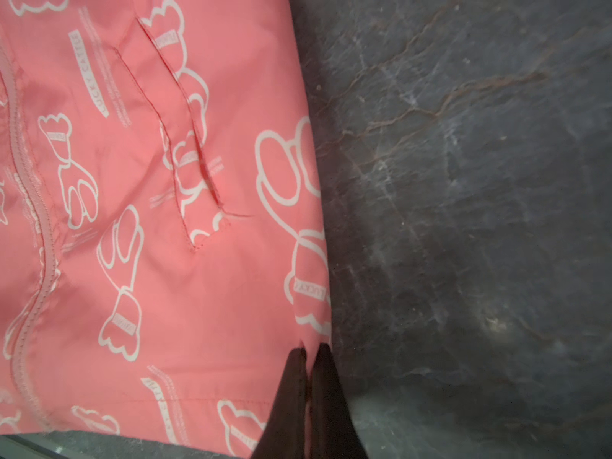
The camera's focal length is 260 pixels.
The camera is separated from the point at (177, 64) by 11.2 centimeters.
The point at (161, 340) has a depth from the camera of 13.1 centimeters.
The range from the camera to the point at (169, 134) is 12.1 centimeters.
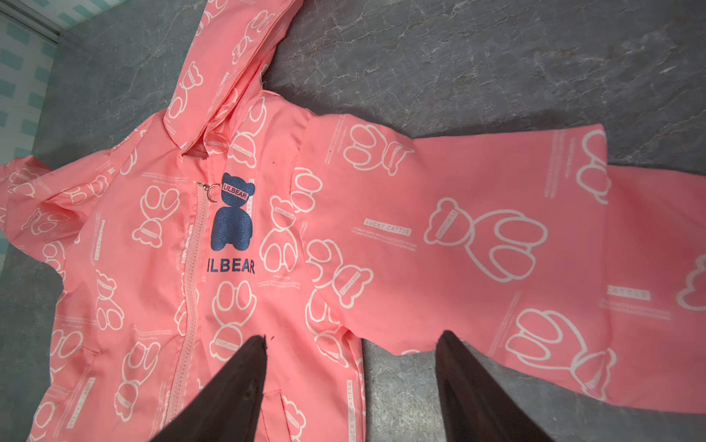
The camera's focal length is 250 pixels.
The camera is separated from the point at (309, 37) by 29.4 centimeters.
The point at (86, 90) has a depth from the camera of 45.5 centimeters.
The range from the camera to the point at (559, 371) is 15.3 centimeters.
